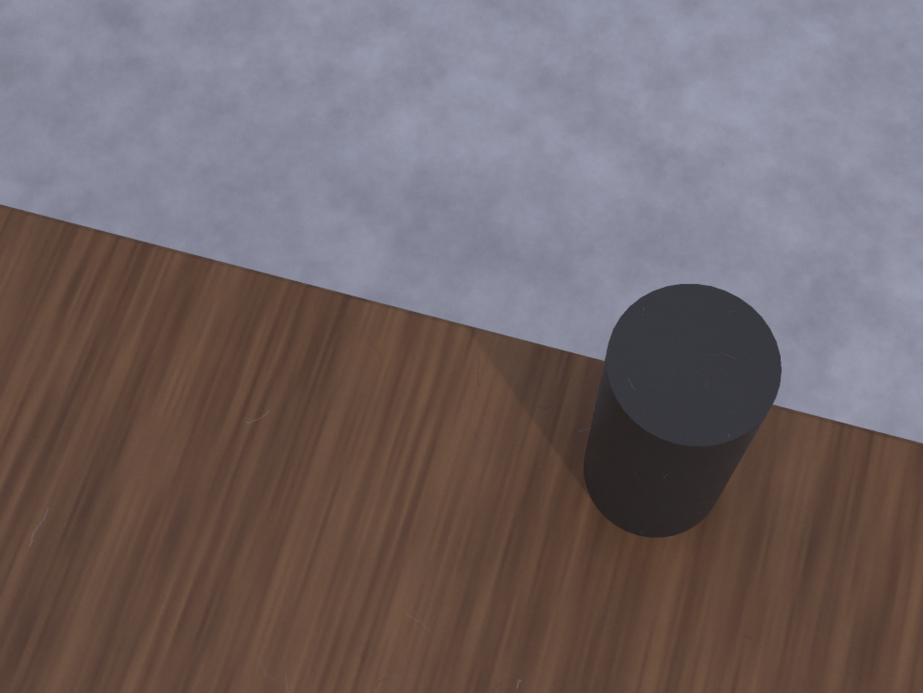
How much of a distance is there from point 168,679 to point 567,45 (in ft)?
3.823

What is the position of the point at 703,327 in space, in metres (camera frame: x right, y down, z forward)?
(0.058, -0.005, 0.326)

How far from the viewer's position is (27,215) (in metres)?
0.441

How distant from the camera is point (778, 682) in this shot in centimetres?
38.1

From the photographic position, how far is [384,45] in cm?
146.0

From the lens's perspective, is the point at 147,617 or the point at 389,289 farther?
the point at 389,289

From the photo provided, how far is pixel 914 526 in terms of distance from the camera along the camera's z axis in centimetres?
39.7

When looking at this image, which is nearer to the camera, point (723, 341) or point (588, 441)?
point (723, 341)

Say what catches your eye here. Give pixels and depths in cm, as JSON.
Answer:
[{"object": "cylinder", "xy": [678, 406], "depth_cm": 31.8}]

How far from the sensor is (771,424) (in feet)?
1.342

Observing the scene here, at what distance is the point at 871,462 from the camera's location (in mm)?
404

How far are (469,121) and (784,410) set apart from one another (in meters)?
1.047

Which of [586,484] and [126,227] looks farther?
[126,227]

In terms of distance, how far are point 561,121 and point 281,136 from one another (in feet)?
0.967

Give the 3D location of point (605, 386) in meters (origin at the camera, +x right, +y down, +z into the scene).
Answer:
(0.035, 0.010, 0.329)

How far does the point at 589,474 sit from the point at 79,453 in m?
0.154

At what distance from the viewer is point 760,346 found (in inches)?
12.74

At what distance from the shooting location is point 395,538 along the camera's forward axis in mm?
399
